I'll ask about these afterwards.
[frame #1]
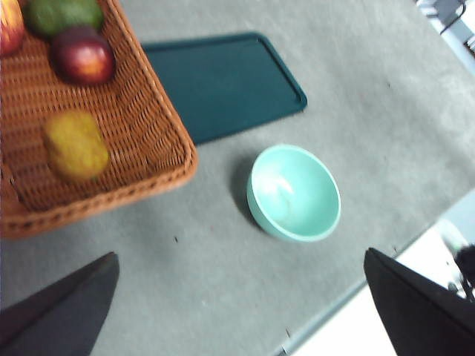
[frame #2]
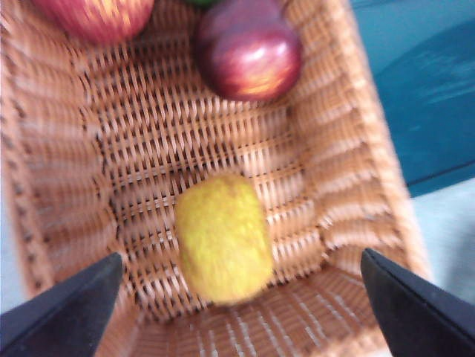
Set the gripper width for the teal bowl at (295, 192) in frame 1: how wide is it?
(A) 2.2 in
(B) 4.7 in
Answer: (B)
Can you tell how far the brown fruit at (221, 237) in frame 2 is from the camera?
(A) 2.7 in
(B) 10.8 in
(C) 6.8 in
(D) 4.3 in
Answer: (C)
